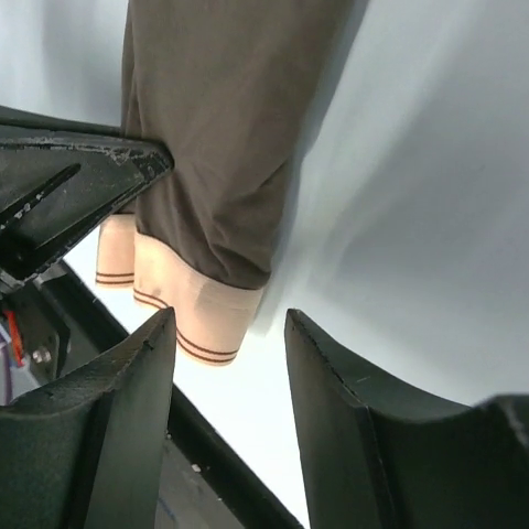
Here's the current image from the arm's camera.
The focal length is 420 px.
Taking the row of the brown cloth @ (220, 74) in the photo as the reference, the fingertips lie below it.
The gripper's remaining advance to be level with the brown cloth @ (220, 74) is 6 cm.
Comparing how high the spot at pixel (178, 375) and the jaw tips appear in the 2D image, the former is lower.
